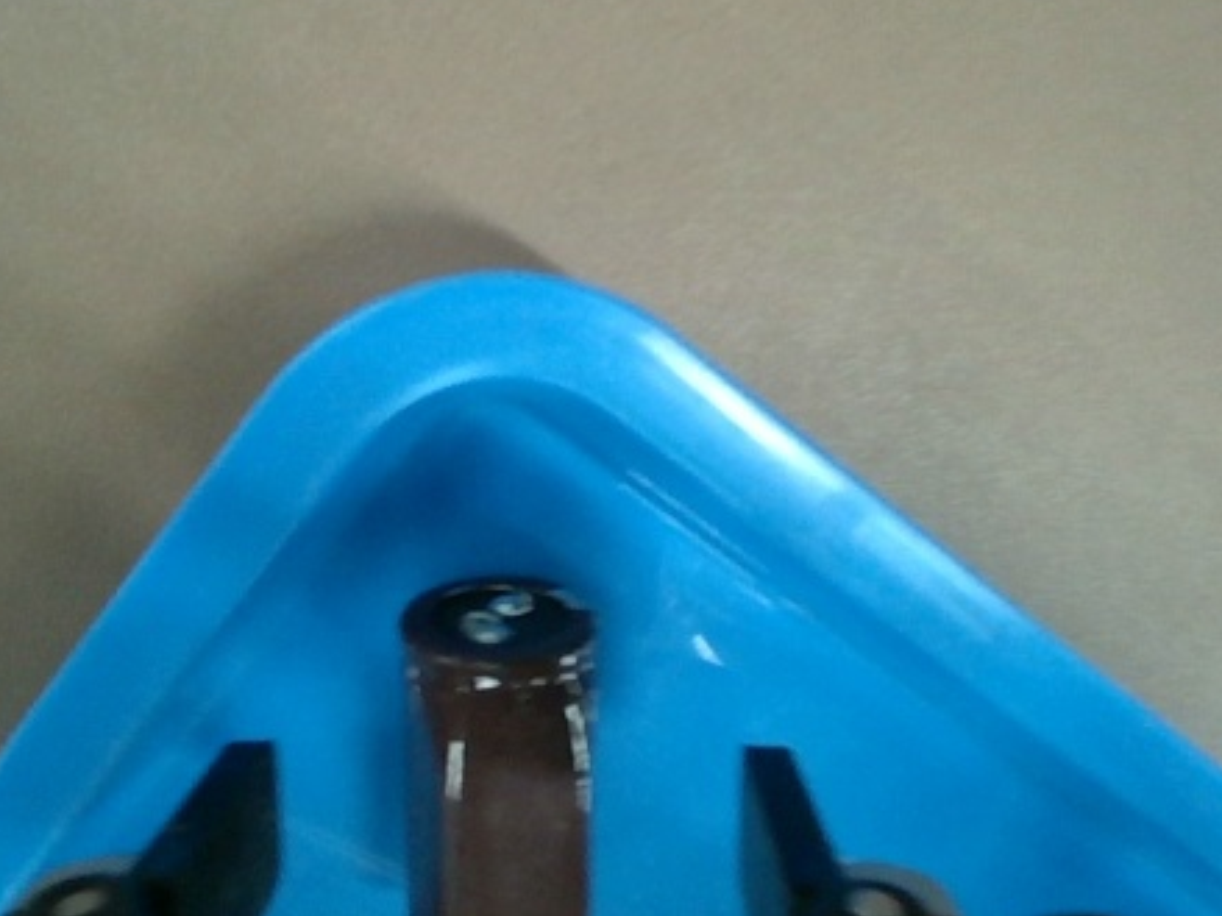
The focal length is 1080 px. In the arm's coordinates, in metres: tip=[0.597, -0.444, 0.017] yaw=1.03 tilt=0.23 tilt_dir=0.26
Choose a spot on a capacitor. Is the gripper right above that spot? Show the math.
Capacitor: at (499, 797)
Going straight down, the gripper lands at: (506, 829)
Gap right in the image ~ -0.002 m
Gap up in the image ~ 0.011 m
Image right, in the arm's axes = (cos(yaw), sin(yaw)) = (cos(1.03), sin(1.03)) = (0.515, 0.857)
Image up, in the arm's axes = (-sin(yaw), cos(yaw)) = (-0.857, 0.515)
Move = gap right * image right + gap up * image up = -0.002 * (0.515, 0.857) + 0.011 * (-0.857, 0.515) = (-0.010, 0.004) m
New position = tip + move = (0.597, -0.444) + (-0.010, 0.004) = (0.587, -0.440) m
Distance to move = sqrt((-0.010)**2 + 0.004**2) = 0.011 m
Lined up (within 0.02 m)? 0.011 < 0.02, so yes
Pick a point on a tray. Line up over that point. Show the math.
Tray: at (844, 508)
Going straight down, the gripper lands at: (506, 829)
Gap right in the image ~ 0.046 m
Gap up in the image ~ 0.052 m
Image right, in the arm's axes = (cos(yaw), sin(yaw)) = (cos(1.03), sin(1.03)) = (0.515, 0.857)
Image up, in the arm's axes = (-sin(yaw), cos(yaw)) = (-0.857, 0.515)
Move = gap right * image right + gap up * image up = 0.046 * (0.515, 0.857) + 0.052 * (-0.857, 0.515) = (-0.021, 0.066) m
New position = tip + move = (0.597, -0.444) + (-0.021, 0.066) = (0.576, -0.378) m
Distance to move = sqrt((-0.021)**2 + 0.066**2) = 0.069 m
Lined up already (within 0.02 m)? 0.069 >= 0.02, so no
